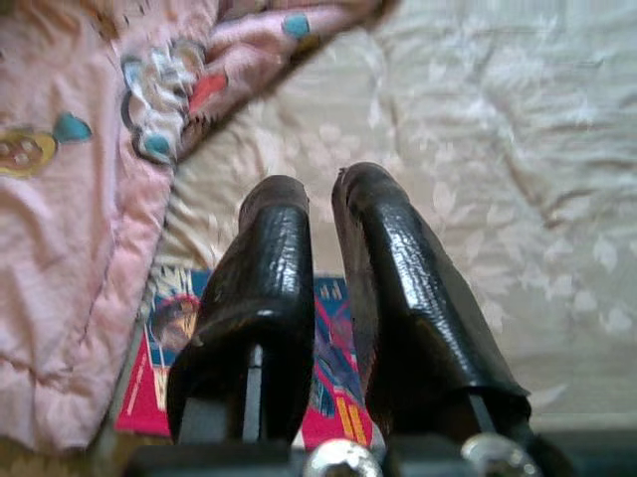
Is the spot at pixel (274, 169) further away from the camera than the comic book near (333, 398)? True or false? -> True.
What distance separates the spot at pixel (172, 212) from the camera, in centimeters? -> 43.6 cm.
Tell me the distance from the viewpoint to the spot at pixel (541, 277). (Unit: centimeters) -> 37.1 cm.
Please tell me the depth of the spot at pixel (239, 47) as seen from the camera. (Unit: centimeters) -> 53.0 cm.
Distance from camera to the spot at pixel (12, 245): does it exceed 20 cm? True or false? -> True.
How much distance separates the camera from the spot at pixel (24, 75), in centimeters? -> 56.1 cm.
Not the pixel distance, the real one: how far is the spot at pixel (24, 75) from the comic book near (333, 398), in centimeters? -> 60.5 cm.
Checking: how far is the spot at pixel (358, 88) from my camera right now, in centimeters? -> 53.8 cm.
